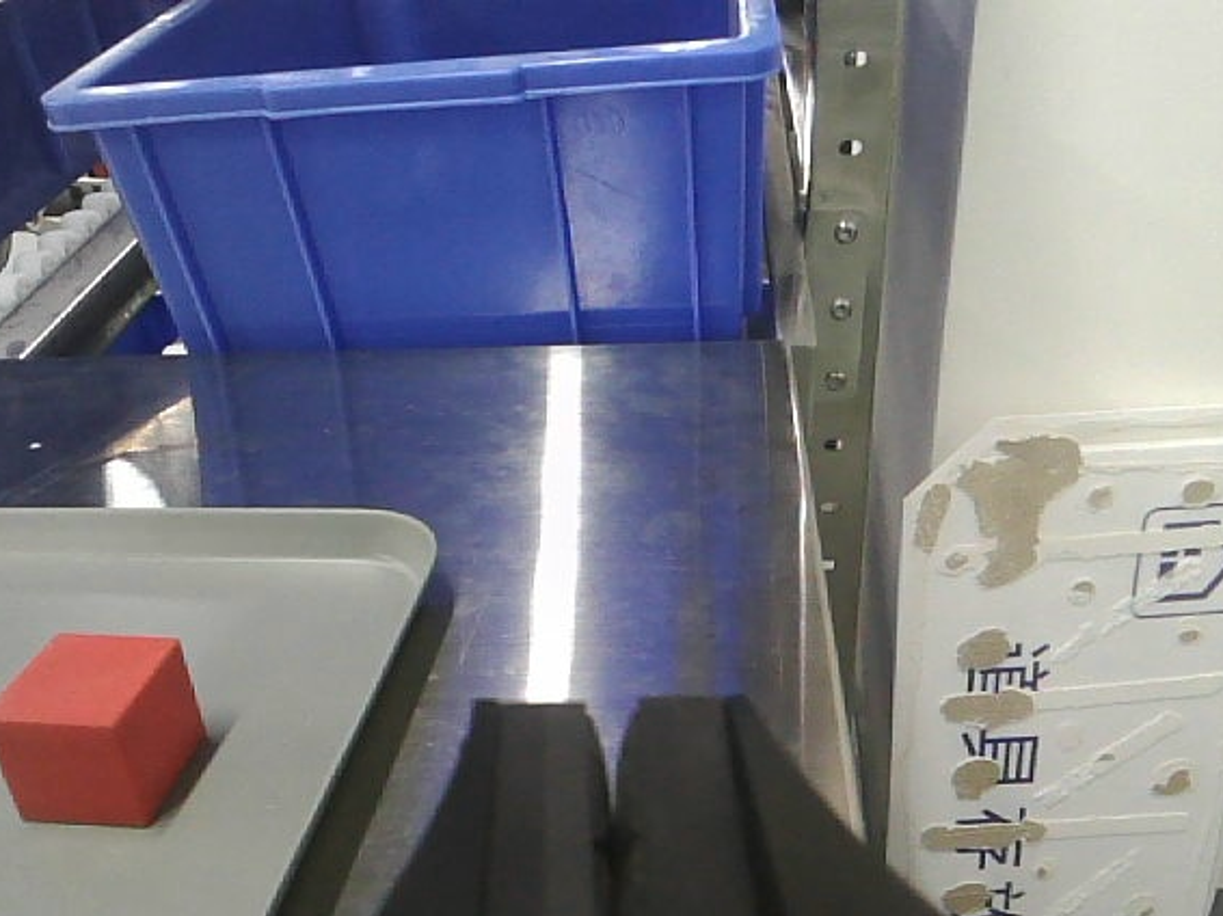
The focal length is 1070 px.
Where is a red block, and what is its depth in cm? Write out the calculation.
Pixel: (96, 733)
Edge pixels: (88, 822), (97, 636)
Size in the image = √((97 − 88)² + (822 − 636)²) = 186 px
Real size ≈ 4.8 cm
Distance = focal length × real size ÷ size in the image = 1070 × 4.8 ÷ 186 = 27.6 cm
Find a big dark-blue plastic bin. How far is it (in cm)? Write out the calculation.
Pixel: (348, 173)
Edge pixels: (117, 176), (761, 176)
Size in the image = 761 − 117 = 644 px
Real size ≈ 31.3 cm
Distance = focal length × real size ÷ size in the image = 1070 × 31.3 ÷ 644 = 52.0 cm
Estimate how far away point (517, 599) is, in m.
0.361
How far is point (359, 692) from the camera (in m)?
0.323
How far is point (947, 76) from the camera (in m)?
0.677
